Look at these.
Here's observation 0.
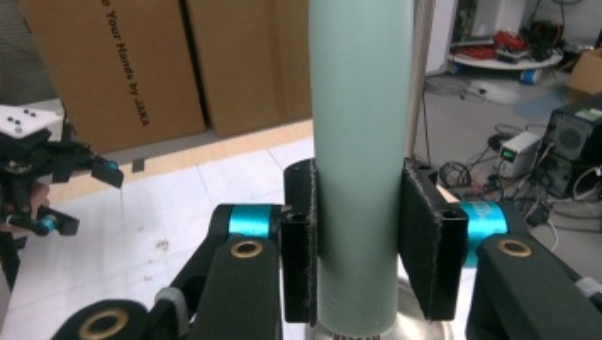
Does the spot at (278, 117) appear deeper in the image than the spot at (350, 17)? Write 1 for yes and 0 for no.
1
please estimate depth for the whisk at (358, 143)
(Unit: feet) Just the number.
0.3
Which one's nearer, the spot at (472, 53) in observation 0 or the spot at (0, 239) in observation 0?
spot at (0, 239) in observation 0
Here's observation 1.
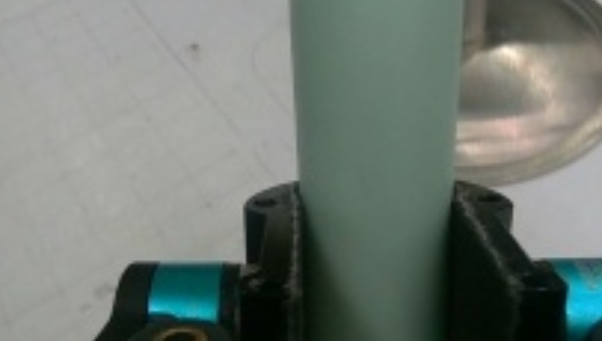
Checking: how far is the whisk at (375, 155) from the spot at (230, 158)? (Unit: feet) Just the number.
0.7
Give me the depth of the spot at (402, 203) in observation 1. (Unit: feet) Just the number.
0.3
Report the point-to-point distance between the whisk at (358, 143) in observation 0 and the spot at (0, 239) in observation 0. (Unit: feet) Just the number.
2.0
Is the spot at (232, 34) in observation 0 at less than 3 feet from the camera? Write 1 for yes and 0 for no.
0
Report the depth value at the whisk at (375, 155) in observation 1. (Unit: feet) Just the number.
0.3
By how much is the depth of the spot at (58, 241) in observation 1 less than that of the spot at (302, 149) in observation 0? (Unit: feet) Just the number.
1.3
